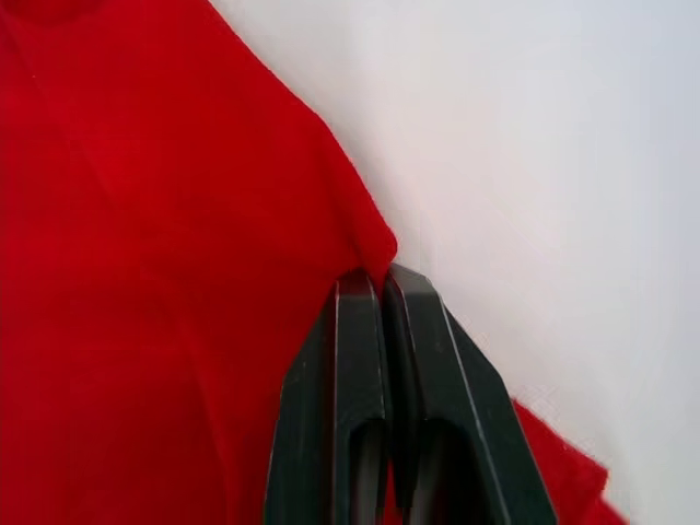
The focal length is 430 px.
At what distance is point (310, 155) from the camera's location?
10.1cm

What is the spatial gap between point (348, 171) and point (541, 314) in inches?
2.17

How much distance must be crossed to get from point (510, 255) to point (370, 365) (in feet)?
0.181

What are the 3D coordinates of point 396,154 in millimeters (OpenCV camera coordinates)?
(11, -25, 102)

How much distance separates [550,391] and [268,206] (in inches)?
2.94

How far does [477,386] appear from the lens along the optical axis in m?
0.060

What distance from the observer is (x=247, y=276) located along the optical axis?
0.097 m

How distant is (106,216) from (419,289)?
3.03 inches

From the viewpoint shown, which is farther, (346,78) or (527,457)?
(346,78)

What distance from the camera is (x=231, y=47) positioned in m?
0.112

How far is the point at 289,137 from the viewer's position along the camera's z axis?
0.104 meters

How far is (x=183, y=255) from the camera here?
0.320ft

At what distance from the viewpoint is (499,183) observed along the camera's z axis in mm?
103

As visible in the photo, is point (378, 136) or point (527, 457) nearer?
point (527, 457)

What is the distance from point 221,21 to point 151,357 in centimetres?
8.8

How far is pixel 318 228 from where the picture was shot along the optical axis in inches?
3.84

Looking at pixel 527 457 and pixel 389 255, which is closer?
pixel 527 457

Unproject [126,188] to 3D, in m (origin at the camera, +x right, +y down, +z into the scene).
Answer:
(-0.054, -0.017, 0.103)

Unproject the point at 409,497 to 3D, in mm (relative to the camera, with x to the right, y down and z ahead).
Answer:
(9, 35, 62)

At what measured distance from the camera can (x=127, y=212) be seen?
0.101m

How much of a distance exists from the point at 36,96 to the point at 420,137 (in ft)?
0.337
